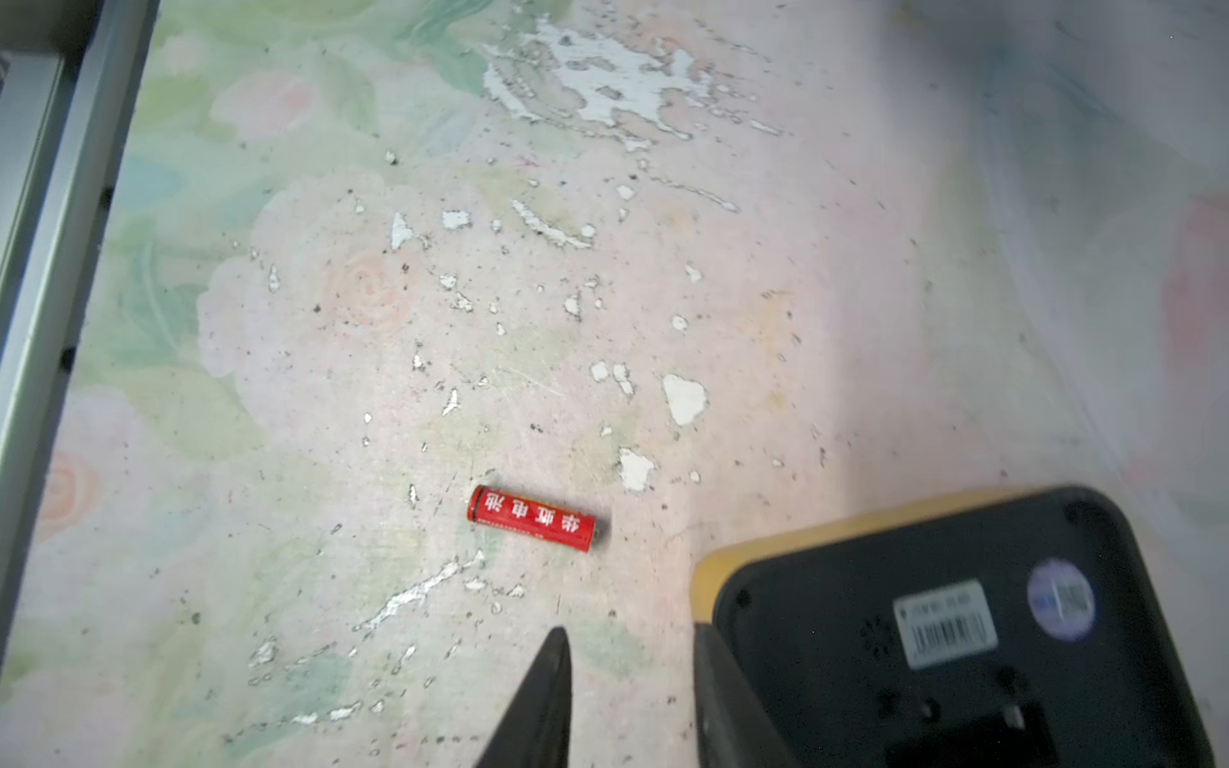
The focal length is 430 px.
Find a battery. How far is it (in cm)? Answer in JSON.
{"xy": [532, 519], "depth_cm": 16.3}
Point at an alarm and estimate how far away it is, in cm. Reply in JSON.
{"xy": [931, 632], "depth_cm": 14.4}
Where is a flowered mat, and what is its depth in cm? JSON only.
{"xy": [333, 300], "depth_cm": 18.7}
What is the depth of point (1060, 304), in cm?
21.2
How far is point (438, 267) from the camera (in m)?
0.193
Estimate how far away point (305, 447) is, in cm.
17.5
